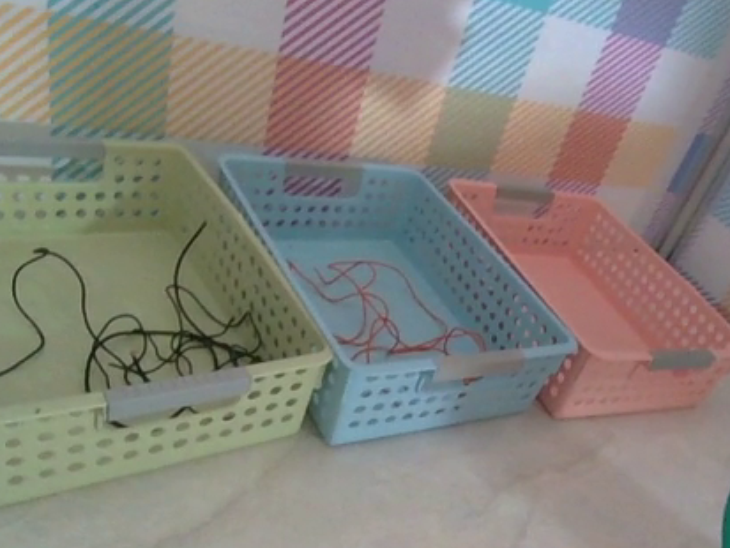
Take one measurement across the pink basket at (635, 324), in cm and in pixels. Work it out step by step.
Real span ≈ 32.7 cm
Edge pixels: (452, 180), (679, 408)
Span in pixels = √((679 - 452)² + (408 - 180)²) = 322 px
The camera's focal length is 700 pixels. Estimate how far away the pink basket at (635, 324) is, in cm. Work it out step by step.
Depth = focal length × real span / span in pixels = 700 × 32.7 / 322 = 71.1 cm
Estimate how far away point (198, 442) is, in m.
0.436
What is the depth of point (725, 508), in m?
0.580
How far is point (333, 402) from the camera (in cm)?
47.1
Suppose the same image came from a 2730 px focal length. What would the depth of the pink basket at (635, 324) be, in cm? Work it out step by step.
Depth = focal length × real span / span in pixels = 2730 × 32.7 / 322 = 277.2 cm
